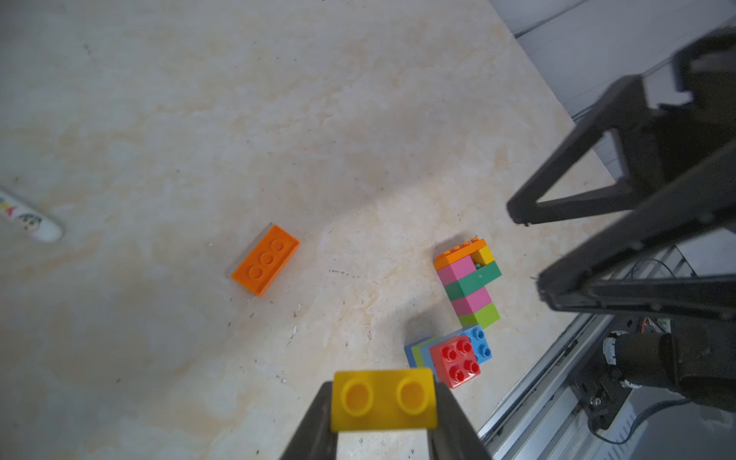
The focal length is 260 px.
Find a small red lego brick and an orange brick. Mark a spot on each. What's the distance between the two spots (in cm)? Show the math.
Small red lego brick: pixel (453, 357), depth ≈ 21.5 cm
Orange brick: pixel (264, 262), depth ≈ 24.8 cm
Offset in the image plane ≈ 18.6 cm
Depth offset = 24.8 - 21.5 = 3.3 cm
Distance = √(offset in the image plane² + depth offset²) = √(18.6² + 3.3²) = 18.9 cm
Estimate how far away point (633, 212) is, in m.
0.08
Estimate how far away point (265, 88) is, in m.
0.32
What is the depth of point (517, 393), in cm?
31.0
